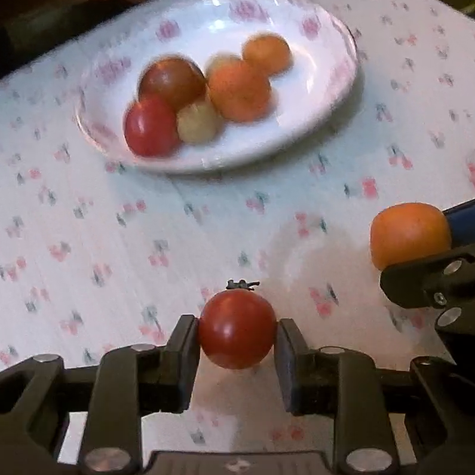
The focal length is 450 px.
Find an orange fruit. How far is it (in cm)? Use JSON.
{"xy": [407, 231], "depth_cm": 15.8}
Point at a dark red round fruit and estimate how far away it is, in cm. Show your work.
Position in the image: (149, 120)
Opposite edges: (123, 131), (176, 122)
Size in pixels = sqrt((176 - 123)^2 + (131 - 122)^2) = 54 px
Actual size ≈ 3.0 cm
Distance from the camera = focal length * actual size / size in pixels = 450 * 3.0 / 54 = 25.0 cm
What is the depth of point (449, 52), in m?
0.284
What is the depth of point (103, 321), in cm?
21.0
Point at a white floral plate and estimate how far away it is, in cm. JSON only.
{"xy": [202, 28], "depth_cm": 32.2}
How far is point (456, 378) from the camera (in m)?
0.085
